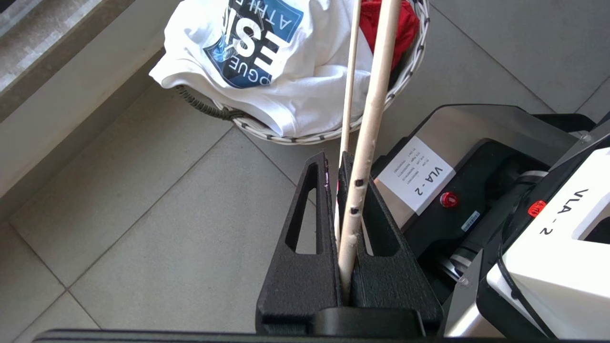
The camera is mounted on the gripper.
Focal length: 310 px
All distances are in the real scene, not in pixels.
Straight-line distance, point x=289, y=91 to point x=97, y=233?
~67.3 centimetres.
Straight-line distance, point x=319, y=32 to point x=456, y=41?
~57.3 centimetres.
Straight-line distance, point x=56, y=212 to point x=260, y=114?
~66.8 centimetres.
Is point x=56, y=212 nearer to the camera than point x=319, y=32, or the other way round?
Point x=319, y=32.
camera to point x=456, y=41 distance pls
~80.7 centimetres.
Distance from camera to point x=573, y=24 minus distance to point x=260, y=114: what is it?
~32.4 centimetres.
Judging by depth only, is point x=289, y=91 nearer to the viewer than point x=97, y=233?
Yes.
